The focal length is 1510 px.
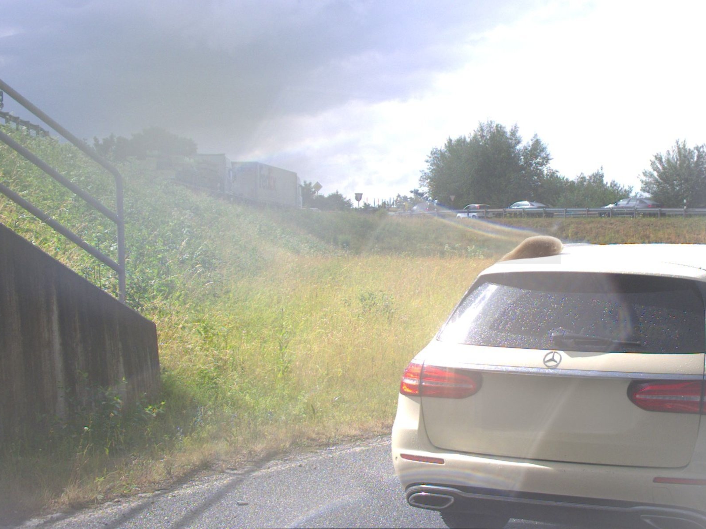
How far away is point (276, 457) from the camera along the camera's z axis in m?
10.3

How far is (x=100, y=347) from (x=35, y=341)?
0.76 metres

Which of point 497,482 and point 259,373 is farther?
point 259,373

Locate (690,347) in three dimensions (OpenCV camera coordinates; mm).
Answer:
(1385, 339, 6207)

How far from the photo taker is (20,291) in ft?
37.6

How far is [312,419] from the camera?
13388 mm

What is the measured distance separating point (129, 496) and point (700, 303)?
386 cm

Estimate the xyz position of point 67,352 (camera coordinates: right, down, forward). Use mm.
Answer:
(-2245, 689, 11906)

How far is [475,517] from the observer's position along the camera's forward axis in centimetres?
647

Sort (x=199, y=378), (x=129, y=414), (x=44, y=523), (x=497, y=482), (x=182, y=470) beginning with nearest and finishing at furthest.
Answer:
(x=497, y=482) < (x=44, y=523) < (x=182, y=470) < (x=129, y=414) < (x=199, y=378)

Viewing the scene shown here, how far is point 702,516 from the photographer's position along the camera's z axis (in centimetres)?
602

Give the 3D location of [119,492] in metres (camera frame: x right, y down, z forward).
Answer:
(-1.37, 1.33, 8.88)

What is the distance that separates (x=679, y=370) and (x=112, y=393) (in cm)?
577

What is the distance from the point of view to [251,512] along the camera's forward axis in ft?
27.4

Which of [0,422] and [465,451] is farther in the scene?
[0,422]

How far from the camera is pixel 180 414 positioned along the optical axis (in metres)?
12.4

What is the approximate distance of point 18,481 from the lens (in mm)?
9148

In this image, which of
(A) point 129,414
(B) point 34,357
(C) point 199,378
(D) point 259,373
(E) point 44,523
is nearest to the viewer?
(E) point 44,523

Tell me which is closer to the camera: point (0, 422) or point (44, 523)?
point (44, 523)

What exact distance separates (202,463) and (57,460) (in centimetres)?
127

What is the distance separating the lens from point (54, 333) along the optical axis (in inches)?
462

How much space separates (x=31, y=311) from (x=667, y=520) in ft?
22.1

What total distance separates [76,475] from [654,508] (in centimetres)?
456
